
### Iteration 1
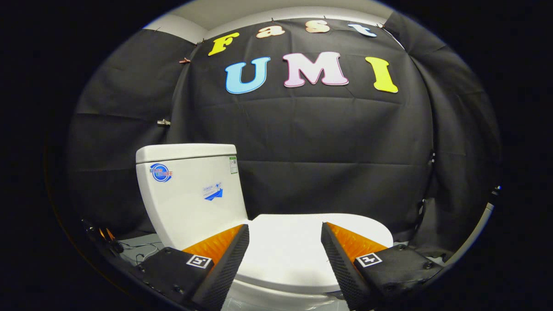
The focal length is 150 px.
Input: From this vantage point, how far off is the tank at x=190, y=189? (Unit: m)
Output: 0.29
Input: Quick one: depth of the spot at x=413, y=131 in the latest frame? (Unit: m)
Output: 0.58
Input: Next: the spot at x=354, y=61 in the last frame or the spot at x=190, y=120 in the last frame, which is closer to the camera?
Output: spot at x=354, y=61 in the last frame

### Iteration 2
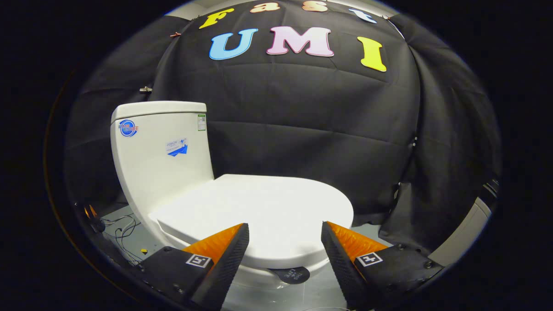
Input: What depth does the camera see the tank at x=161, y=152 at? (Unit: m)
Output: 0.29
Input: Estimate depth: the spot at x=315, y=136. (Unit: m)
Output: 0.72
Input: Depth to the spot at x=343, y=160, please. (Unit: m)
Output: 0.73
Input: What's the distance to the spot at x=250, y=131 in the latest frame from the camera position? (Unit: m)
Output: 0.76
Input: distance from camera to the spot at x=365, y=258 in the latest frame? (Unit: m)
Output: 0.06
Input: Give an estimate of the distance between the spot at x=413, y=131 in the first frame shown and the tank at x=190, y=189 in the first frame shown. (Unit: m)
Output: 1.05
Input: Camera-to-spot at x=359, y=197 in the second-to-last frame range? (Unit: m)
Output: 0.68
